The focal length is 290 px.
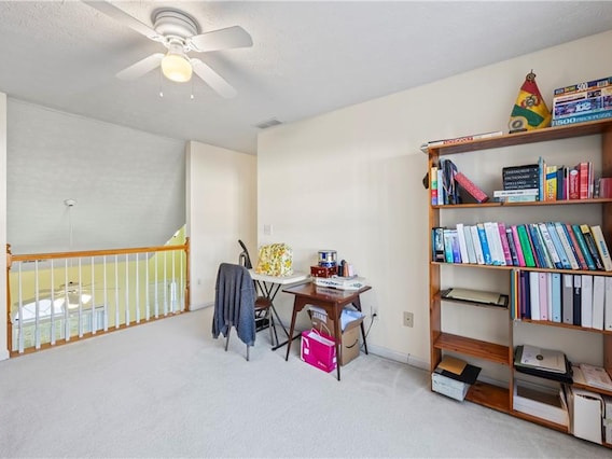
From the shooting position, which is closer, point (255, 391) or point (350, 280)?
point (255, 391)

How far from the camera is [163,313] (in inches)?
159

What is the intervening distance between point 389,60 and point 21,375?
147 inches

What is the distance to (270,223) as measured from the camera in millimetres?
3628

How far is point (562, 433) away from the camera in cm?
169

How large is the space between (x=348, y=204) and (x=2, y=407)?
2974 mm

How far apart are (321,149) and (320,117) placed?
0.33 m

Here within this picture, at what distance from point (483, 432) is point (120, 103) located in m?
3.84

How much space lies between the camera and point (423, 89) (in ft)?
8.07

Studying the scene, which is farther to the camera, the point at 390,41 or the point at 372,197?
the point at 372,197

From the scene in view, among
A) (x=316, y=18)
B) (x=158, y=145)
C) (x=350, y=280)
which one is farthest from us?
(x=158, y=145)

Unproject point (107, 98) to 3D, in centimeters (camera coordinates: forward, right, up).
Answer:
(267, -183, 120)

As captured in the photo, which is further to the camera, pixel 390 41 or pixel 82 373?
pixel 82 373

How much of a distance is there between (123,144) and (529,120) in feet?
13.0

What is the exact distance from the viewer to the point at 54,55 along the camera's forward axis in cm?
198

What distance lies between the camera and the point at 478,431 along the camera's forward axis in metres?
1.72

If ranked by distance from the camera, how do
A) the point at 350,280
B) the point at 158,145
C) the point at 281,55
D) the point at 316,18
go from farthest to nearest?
1. the point at 158,145
2. the point at 350,280
3. the point at 281,55
4. the point at 316,18

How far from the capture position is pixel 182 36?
167 centimetres

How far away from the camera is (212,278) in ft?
14.6

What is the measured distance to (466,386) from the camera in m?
1.99

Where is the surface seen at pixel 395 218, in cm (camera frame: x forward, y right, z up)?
(260, 79, 10)

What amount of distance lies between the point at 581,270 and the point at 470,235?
0.58 meters

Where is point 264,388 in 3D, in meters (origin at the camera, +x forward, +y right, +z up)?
(2.16, -0.31, -1.17)
